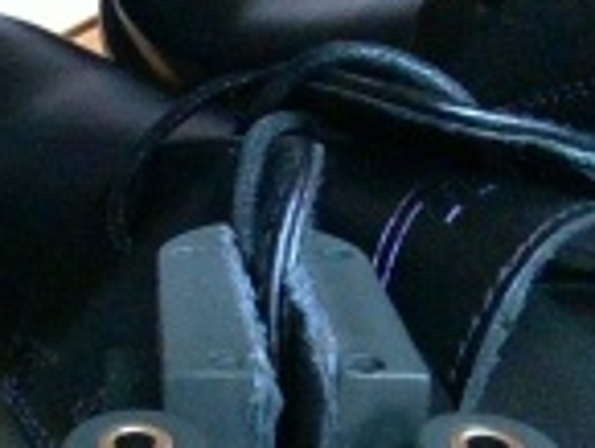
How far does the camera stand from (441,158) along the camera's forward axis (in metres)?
0.12

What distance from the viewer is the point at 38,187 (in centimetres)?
16.7

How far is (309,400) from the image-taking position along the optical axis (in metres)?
0.08

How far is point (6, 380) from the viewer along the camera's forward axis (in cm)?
14.1

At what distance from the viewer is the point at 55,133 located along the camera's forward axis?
0.587ft

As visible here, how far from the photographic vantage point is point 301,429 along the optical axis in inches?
3.17

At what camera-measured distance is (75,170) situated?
167 mm

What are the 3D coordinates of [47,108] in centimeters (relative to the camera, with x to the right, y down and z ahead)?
(-5.4, -2.5, 18.7)

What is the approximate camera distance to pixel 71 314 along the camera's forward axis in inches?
5.40

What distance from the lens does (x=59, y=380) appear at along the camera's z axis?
5.04 inches
